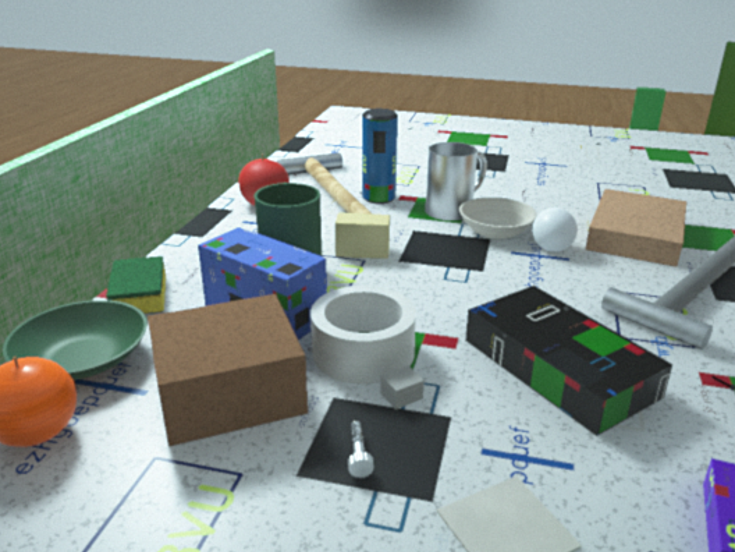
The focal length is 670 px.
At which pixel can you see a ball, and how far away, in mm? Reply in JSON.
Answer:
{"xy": [554, 229], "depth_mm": 832}

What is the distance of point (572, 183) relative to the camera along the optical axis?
42.98 inches

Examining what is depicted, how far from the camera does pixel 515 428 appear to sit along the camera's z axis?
0.567 meters

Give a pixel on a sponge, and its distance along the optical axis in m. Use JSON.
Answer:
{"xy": [138, 283], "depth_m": 0.731}

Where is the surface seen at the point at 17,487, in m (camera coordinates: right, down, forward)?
(-0.263, 0.159, 0.512)

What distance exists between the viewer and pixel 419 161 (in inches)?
46.67

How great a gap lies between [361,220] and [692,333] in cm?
39.7

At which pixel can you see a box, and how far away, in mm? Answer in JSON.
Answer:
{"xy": [227, 368], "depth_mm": 538}

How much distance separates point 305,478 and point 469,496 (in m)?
0.126

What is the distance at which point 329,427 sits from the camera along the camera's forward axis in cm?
56.9

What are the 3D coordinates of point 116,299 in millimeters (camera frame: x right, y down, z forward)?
(-264, 24, 712)

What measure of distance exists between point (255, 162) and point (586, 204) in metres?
0.504

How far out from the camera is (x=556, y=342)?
613mm

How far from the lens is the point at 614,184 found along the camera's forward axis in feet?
3.568

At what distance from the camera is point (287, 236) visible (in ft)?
2.449

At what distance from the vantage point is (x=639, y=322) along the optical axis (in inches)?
27.67

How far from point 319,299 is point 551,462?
0.877 ft
